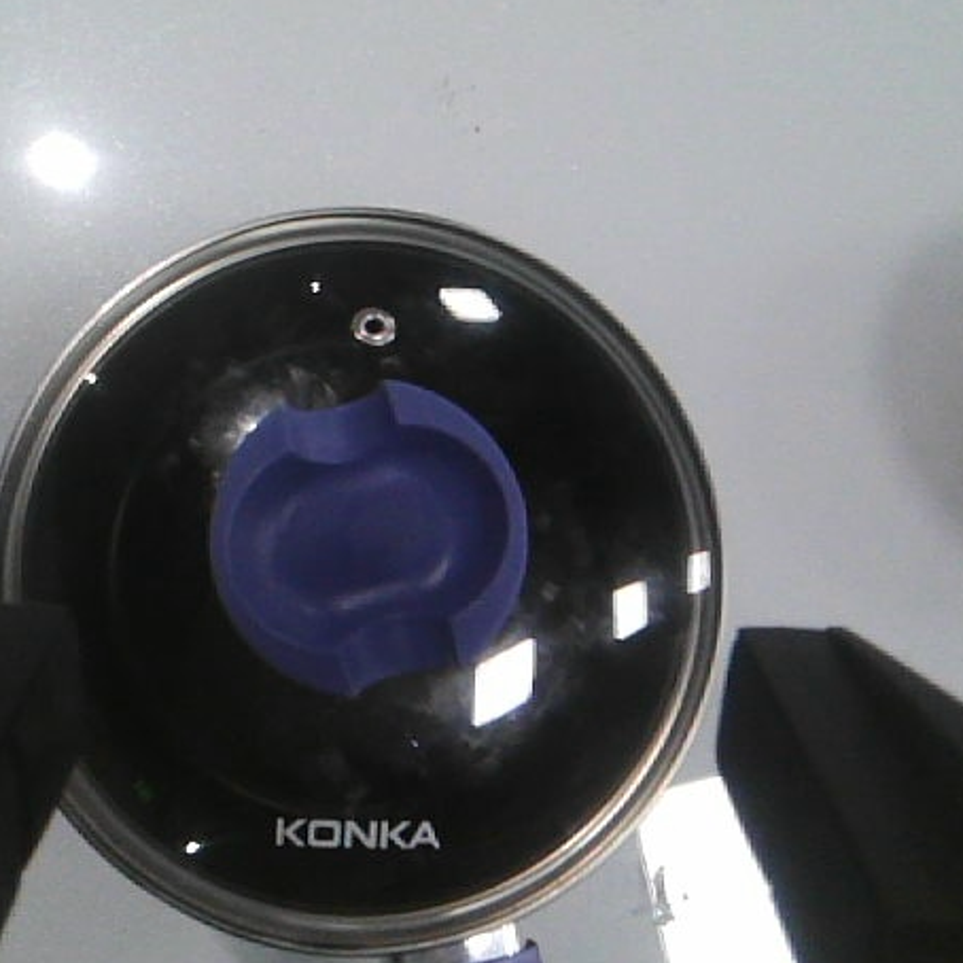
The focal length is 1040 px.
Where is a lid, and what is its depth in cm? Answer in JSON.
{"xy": [361, 497], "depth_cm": 20.0}
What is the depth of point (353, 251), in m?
0.253
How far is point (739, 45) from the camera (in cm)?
37.2
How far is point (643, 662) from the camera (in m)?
0.241
